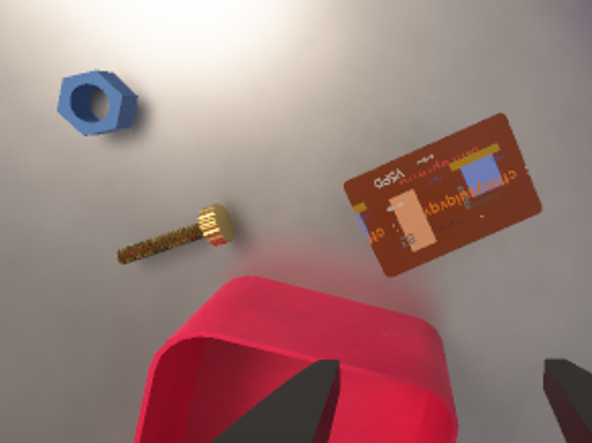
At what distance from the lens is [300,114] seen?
240mm

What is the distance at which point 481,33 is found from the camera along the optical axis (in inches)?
8.39

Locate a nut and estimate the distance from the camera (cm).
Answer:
[82, 110], 25.4 cm

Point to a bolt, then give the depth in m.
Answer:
(210, 226), 0.241 m

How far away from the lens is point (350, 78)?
23.1 centimetres

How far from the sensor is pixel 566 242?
0.739ft

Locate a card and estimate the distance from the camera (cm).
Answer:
[444, 196], 23.3 cm

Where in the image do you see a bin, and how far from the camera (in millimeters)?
[232,378], 275 millimeters

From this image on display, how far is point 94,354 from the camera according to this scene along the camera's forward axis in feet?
0.950

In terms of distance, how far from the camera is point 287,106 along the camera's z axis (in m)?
0.240

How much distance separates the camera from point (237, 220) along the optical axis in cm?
25.8
